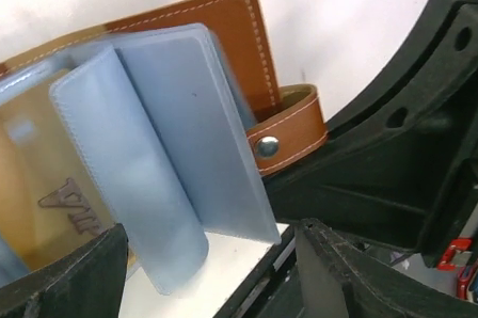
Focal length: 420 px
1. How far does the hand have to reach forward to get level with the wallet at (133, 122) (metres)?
approximately 0.022 m
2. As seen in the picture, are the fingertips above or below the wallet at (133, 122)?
below
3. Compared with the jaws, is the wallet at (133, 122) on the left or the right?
left
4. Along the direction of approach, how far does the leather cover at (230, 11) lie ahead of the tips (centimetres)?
approximately 5.2 cm
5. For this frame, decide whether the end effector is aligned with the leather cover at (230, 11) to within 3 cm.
no
